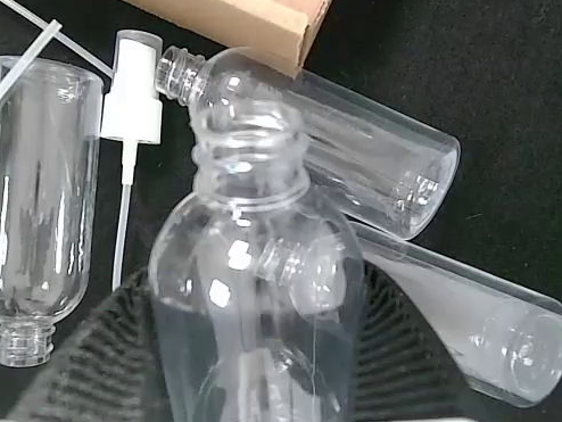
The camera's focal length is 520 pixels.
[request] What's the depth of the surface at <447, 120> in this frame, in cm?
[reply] ~20.8 centimeters.
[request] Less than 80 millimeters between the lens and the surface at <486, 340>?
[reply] No.
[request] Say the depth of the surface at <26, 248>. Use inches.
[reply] ~7.2 inches.
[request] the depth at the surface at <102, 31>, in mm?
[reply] ~208 millimeters.
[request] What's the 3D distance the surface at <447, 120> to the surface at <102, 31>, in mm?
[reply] ~143 millimeters.
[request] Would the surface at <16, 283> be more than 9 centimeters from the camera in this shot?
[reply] Yes.
